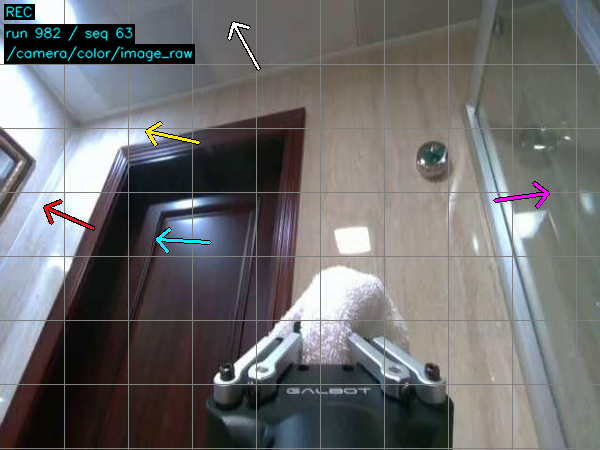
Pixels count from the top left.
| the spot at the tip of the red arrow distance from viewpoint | 1.280 m |
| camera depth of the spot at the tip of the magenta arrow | 0.573 m |
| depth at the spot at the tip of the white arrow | 1.131 m |
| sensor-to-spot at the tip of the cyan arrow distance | 1.152 m |
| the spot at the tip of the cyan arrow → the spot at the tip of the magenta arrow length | 1.170 m |
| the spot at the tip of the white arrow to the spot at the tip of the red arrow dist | 0.985 m |
